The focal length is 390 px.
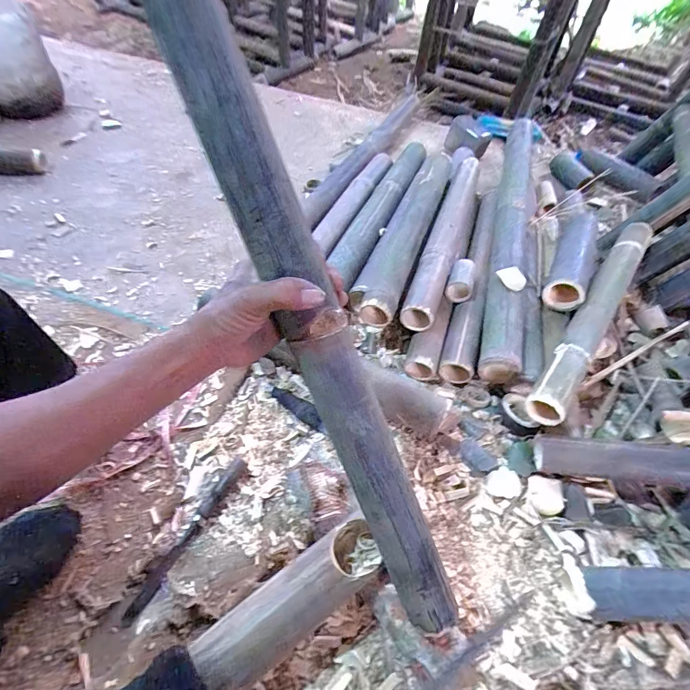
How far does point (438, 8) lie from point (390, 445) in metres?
2.418

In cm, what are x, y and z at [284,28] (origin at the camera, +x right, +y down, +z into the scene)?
(-34.3, -178.3, 217.0)

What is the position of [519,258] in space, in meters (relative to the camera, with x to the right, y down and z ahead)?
(0.385, -0.190, 0.852)

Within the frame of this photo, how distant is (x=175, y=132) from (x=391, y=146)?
0.704m

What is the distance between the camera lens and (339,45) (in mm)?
2332

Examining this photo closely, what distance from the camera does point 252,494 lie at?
1.987 feet

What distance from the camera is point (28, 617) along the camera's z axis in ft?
1.586

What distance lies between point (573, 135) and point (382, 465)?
232.6cm

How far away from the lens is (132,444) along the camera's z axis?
63.4 centimetres

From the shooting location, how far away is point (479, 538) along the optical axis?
0.591m

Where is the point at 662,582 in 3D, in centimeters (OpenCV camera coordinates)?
(41.3, 30.8, 50.1)

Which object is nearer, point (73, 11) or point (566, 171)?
point (566, 171)

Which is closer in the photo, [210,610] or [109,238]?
[210,610]

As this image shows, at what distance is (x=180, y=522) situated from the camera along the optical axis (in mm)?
572

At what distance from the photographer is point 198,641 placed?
0.428 m

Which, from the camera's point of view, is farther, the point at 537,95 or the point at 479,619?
the point at 537,95

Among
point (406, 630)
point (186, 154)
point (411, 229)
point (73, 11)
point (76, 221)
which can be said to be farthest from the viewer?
point (73, 11)

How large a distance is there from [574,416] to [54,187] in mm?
1339

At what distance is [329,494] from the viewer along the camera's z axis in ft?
1.828

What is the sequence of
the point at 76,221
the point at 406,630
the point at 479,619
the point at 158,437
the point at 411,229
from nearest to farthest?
the point at 406,630
the point at 479,619
the point at 158,437
the point at 411,229
the point at 76,221

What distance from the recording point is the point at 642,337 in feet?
2.825

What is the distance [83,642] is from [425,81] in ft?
8.309

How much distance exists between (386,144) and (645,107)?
1.839 meters
